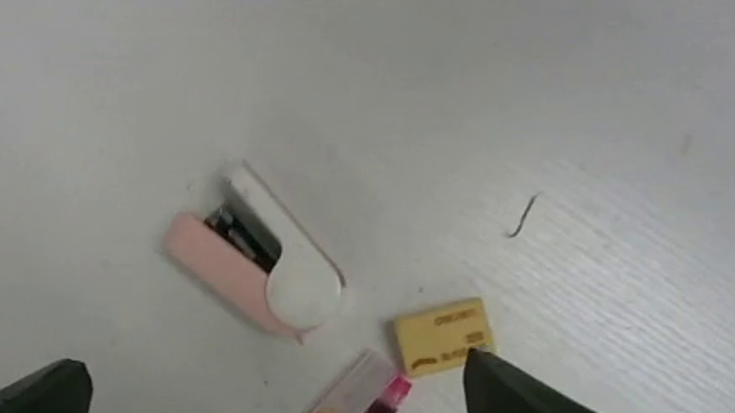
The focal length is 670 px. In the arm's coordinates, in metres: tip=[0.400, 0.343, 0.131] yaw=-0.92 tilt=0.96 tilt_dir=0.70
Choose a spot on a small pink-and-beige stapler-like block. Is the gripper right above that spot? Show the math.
Small pink-and-beige stapler-like block: at (287, 291)
Spot straight below the gripper: (309, 359)
Offset right in the image ≈ -0.005 m
Offset up in the image ≈ 0.024 m
Image right, in the arm's axes = (cos(yaw), sin(yaw)) = (cos(-0.92), sin(-0.92)) = (0.606, -0.796)
Image up, in the arm's axes = (-sin(yaw), cos(yaw)) = (0.796, 0.606)
Move = offset right · image right + offset up · image up = -0.005 · (0.606, -0.796) + 0.024 · (0.796, 0.606) = (0.016, 0.019) m
Target = tip + move = (0.400, 0.343) + (0.016, 0.019) = (0.416, 0.362) m
Distance to move = √(0.016² + 0.019²) = 0.025 m
Lined up (within 0.02 m)? 0.025 ≥ 0.02, so no
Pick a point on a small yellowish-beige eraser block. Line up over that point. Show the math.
Small yellowish-beige eraser block: at (437, 337)
Spot straight below the gripper: (309, 359)
Offset right in the image ≈ 0.047 m
Offset up in the image ≈ 0.007 m
Image right, in the arm's axes = (cos(yaw), sin(yaw)) = (cos(-0.92), sin(-0.92)) = (0.606, -0.796)
Image up, in the arm's axes = (-sin(yaw), cos(yaw)) = (0.796, 0.606)
Move = offset right · image right + offset up · image up = 0.047 · (0.606, -0.796) + 0.007 · (0.796, 0.606) = (0.034, -0.033) m
Target = tip + move = (0.400, 0.343) + (0.034, -0.033) = (0.434, 0.310) m
Distance to move = √(0.034² + (-0.033)²) = 0.047 m
Lined up already (within 0.02 m)? 0.047 ≥ 0.02, so no
